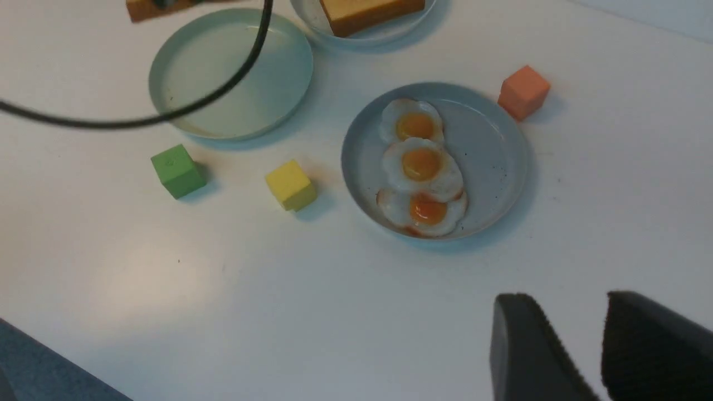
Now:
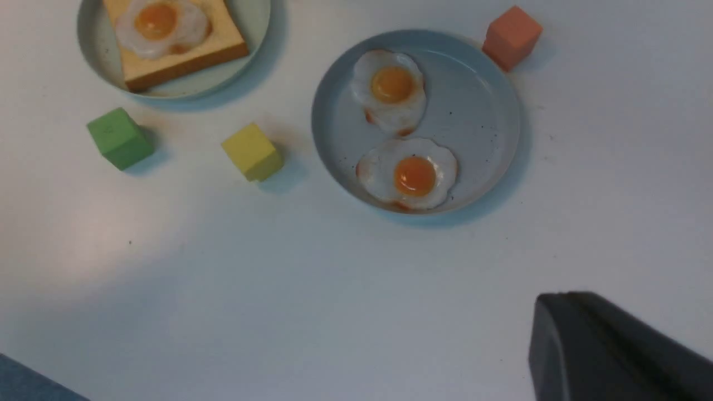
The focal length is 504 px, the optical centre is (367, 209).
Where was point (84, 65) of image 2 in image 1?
[153, 110]
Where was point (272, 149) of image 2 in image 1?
[307, 182]
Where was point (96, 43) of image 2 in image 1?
[163, 92]
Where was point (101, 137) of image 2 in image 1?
[162, 169]
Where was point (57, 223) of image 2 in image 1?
[120, 241]
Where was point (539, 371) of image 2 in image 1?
on the gripper
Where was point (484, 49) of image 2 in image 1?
[499, 102]
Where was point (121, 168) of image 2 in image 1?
[176, 197]
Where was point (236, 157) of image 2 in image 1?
[276, 188]
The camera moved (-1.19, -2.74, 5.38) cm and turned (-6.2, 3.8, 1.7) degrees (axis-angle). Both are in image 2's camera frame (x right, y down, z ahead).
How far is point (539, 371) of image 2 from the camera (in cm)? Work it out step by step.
Match in image 1: it moves with the camera, so can't triangulate
Depth ≈ 8.9 cm
